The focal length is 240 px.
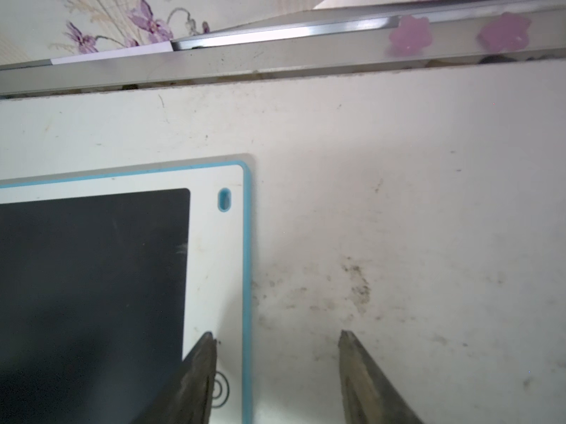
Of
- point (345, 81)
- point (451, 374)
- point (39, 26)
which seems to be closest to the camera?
point (451, 374)

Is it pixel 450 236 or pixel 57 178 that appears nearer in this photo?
pixel 450 236

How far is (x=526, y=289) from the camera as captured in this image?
0.299 ft

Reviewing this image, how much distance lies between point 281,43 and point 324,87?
3.5cm

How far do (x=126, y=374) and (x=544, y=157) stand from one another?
192mm

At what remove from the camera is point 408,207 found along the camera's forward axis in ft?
0.335

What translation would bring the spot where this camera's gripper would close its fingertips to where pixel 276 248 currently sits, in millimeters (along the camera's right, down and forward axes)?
(1, -35, 8)

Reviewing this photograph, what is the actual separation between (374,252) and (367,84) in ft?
0.243

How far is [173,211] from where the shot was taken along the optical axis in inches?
4.35

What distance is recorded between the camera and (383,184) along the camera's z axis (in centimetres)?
10.5

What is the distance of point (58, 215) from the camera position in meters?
0.118

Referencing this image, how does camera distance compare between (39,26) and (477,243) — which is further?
(39,26)

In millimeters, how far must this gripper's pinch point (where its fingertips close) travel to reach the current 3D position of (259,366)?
9

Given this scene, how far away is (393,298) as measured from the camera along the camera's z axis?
0.314ft

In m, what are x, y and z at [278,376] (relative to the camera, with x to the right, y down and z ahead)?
(-0.002, 0.060, 0.095)

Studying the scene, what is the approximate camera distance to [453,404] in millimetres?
87

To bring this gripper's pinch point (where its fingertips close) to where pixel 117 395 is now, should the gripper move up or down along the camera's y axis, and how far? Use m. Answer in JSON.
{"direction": "down", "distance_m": 0.024}

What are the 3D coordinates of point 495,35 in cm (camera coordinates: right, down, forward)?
(9.5, -7.4, 11.1)

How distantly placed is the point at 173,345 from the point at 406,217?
110 mm

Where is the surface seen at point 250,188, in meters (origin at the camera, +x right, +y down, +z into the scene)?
(-0.015, -0.010, 0.110)

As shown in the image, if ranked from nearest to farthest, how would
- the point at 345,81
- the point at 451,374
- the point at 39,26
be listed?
1. the point at 451,374
2. the point at 345,81
3. the point at 39,26

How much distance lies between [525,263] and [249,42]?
0.510 ft

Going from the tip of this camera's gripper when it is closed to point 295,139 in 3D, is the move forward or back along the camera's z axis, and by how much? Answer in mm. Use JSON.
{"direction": "forward", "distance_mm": 19}

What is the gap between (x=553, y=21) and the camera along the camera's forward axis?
0.109 m

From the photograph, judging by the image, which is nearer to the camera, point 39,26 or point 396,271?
point 396,271

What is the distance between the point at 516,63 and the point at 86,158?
8.38 inches

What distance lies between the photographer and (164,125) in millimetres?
124
